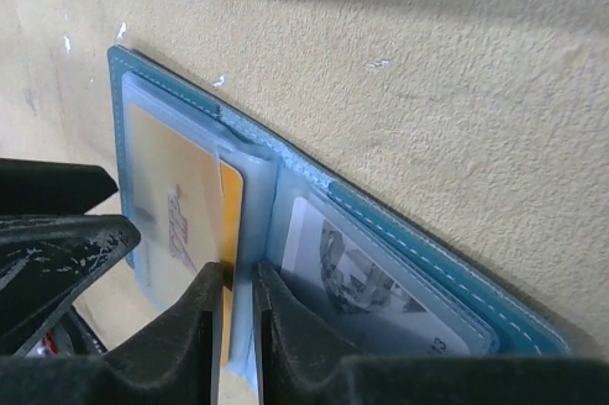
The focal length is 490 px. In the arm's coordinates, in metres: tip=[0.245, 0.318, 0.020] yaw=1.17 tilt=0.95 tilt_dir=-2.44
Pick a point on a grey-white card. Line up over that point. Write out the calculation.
Grey-white card: at (357, 274)
Spot straight below the gripper: (237, 270)
Offset right in the image ≈ 0.042 m
Offset up in the image ≈ 0.020 m
Image right, in the arm's axes = (cos(yaw), sin(yaw)) = (cos(1.17), sin(1.17)) = (0.390, 0.921)
Image up, in the arm's axes = (-sin(yaw), cos(yaw)) = (-0.921, 0.390)
Move = offset right · image right + offset up · image up = 0.042 · (0.390, 0.921) + 0.020 · (-0.921, 0.390) = (-0.002, 0.046) m
Goal = tip + move = (0.245, 0.318) + (-0.002, 0.046) = (0.243, 0.364) m
Distance to move = √((-0.002)² + 0.046²) = 0.046 m
Already lined up (within 0.02 m)? 0.046 ≥ 0.02, so no
